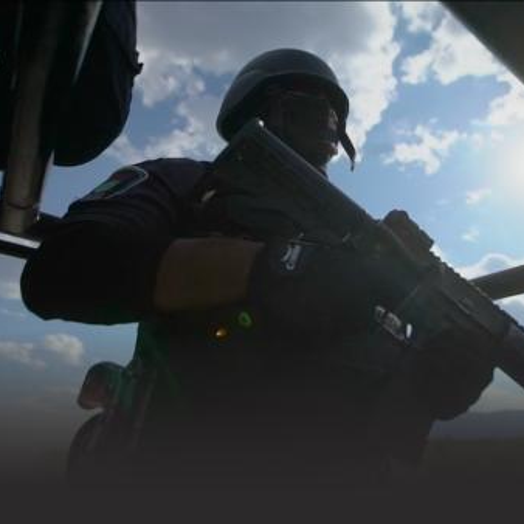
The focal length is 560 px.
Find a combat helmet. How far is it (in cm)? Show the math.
Position in the image: (279, 75)
Edges: (227, 90), (341, 87)
Apparent size = sqrt((341 - 227)**2 + (90 - 87)**2) = 114 px
Real size ~ 25.7 cm
Depth = focal length * real size / apparent size = 560 * 25.7 / 114 = 126.2 cm
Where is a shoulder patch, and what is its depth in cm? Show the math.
Position in the image: (118, 183)
Edges: (81, 200), (146, 171)
Apparent size = sqrt((146 - 81)**2 + (200 - 171)**2) = 71 px
Real size ~ 11.1 cm
Depth = focal length * real size / apparent size = 560 * 11.1 / 71 = 87.5 cm
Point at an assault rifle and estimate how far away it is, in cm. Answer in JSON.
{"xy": [422, 284], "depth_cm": 85.3}
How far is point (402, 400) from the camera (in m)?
0.88
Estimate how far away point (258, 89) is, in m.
1.22
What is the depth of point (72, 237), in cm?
73.8
